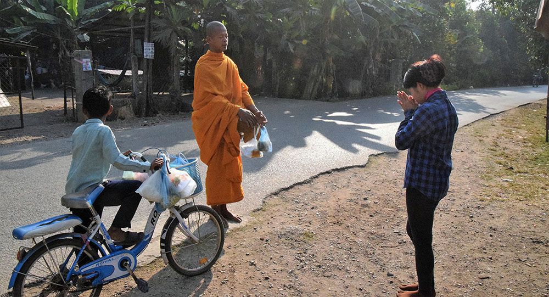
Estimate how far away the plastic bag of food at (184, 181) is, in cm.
310.5
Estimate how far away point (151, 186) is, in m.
2.969
